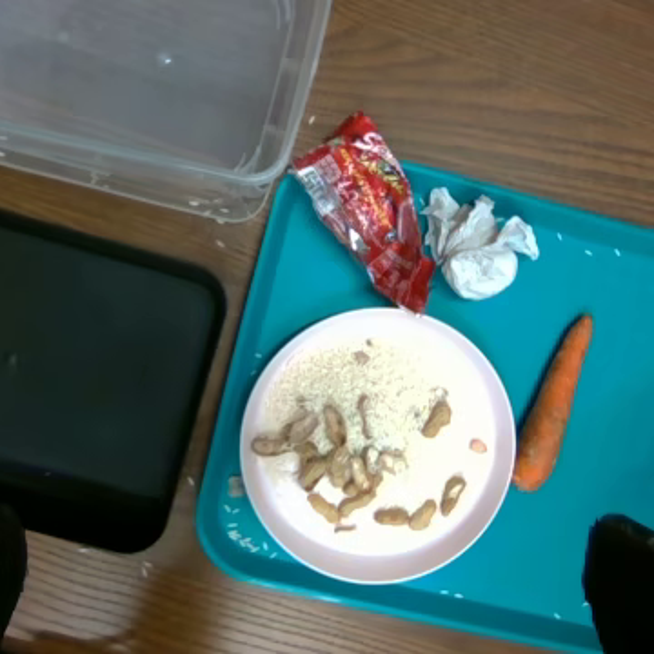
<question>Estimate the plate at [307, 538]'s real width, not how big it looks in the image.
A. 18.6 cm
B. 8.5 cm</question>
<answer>A</answer>
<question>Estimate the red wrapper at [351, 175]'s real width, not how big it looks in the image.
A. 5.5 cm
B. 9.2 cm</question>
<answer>A</answer>
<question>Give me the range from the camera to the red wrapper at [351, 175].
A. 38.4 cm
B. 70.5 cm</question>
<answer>A</answer>
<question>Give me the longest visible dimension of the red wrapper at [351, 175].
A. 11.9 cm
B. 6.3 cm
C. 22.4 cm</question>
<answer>A</answer>
